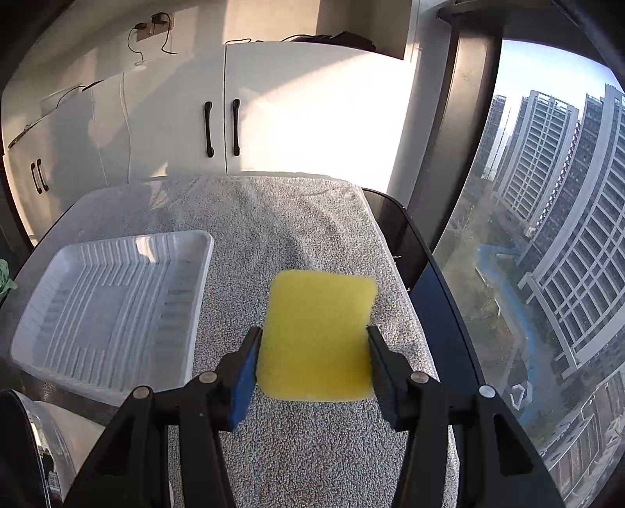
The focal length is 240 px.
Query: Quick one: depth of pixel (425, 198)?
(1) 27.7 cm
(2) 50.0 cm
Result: 2
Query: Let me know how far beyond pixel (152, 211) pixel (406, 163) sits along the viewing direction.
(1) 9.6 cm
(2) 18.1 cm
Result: 2
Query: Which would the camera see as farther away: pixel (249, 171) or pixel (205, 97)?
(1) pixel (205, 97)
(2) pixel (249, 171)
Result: 2
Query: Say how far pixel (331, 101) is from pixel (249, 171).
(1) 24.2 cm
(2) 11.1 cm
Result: 1
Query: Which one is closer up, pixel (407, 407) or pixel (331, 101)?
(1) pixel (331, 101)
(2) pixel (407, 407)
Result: 2
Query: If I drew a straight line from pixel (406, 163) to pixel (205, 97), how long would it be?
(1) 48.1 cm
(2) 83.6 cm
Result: 1
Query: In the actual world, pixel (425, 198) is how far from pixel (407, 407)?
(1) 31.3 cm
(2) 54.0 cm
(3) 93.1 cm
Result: 2
